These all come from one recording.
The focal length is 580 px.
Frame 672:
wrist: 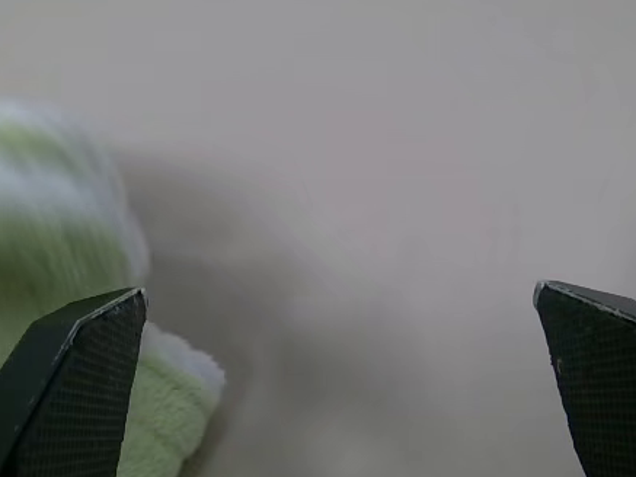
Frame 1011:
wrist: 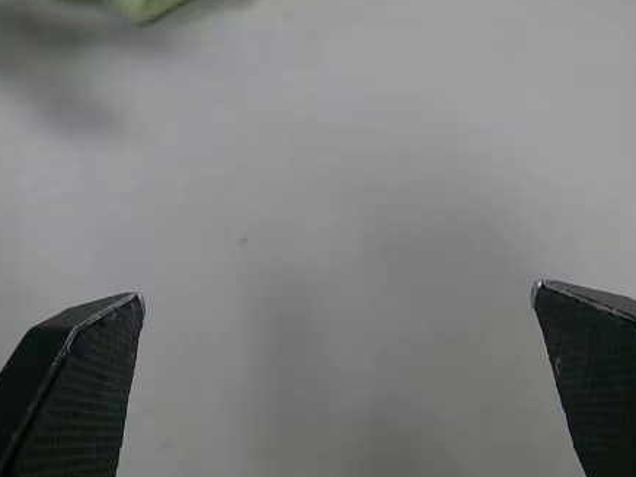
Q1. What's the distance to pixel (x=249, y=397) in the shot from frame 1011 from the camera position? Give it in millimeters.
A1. Approximately 164 mm

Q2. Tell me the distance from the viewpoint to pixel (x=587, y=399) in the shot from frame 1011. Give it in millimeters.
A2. Approximately 86 mm

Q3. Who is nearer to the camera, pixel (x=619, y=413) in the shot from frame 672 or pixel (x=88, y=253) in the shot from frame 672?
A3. Pixel (x=619, y=413) in the shot from frame 672

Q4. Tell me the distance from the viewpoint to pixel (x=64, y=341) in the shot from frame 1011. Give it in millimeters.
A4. Approximately 70 mm

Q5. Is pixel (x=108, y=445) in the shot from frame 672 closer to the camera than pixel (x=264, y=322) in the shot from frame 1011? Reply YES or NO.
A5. YES

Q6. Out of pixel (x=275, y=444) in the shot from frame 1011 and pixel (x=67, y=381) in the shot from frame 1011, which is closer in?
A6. Pixel (x=67, y=381) in the shot from frame 1011

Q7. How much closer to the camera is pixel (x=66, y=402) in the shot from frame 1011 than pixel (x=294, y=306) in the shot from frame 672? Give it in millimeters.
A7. 108 mm

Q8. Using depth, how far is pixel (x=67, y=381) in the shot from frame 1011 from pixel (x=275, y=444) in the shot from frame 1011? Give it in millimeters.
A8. Approximately 96 mm

